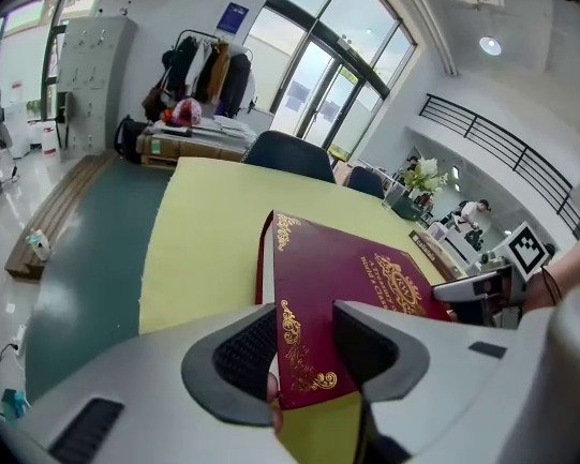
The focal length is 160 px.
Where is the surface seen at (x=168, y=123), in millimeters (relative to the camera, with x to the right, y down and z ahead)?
(-1234, -1055, 1222)

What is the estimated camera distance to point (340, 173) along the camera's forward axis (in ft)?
11.231

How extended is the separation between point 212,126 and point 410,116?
5140 mm

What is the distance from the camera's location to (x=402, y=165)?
4.757m

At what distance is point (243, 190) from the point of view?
12.42 inches

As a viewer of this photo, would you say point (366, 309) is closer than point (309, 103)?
Yes

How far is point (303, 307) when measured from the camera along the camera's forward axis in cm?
10.4

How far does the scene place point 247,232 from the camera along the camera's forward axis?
237mm

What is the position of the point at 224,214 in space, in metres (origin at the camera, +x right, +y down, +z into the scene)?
(-0.102, -0.026, 0.243)

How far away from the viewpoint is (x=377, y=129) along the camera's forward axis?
132.11 inches

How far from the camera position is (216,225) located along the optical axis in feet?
0.727

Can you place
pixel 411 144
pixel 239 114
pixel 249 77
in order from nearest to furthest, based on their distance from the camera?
pixel 249 77, pixel 239 114, pixel 411 144

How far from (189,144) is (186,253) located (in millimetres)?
1730

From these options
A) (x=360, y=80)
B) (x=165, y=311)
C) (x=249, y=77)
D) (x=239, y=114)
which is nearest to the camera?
(x=165, y=311)

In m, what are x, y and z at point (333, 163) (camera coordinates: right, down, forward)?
(1.070, -1.693, 3.678)

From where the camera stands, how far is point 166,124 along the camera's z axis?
3.980 ft

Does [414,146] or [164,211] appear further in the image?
[414,146]

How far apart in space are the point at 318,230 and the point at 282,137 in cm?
43.7

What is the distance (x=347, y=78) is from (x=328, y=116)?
960mm

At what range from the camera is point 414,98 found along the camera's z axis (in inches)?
111.82

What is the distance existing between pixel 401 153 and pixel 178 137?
589.9 cm

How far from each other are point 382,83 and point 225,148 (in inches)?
160.15

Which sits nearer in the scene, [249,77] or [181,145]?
[181,145]
